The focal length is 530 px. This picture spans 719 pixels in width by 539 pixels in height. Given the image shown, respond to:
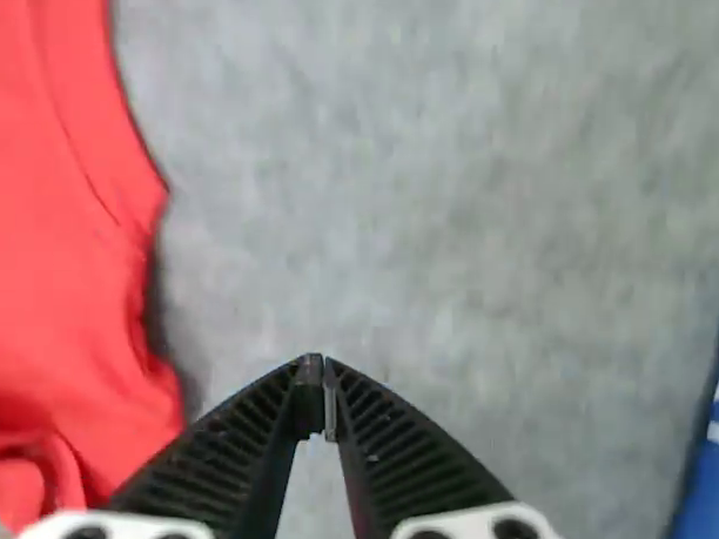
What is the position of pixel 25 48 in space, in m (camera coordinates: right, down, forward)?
(-0.094, -0.062, 0.147)

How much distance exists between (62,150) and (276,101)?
6.5 cm

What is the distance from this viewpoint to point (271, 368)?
174 millimetres

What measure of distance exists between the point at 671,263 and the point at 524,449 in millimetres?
76

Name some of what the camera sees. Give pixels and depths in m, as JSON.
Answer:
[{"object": "crumpled red shirt", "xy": [48, 258], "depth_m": 0.162}]

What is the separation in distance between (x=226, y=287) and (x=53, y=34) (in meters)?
0.086

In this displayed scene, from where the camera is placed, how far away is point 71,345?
6.60 inches

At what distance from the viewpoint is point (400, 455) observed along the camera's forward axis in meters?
0.092

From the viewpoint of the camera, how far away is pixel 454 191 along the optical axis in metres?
0.160

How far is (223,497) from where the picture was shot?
80 millimetres

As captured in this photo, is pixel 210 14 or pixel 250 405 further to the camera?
pixel 210 14

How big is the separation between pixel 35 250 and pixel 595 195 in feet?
0.556

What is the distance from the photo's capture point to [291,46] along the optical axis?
0.489 ft

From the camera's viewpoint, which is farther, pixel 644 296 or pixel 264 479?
pixel 644 296

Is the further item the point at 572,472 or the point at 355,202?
the point at 572,472

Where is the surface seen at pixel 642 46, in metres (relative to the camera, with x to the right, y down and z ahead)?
(0.078, -0.061, 0.149)

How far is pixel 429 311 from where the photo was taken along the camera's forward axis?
0.558ft

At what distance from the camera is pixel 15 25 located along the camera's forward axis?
0.475 ft
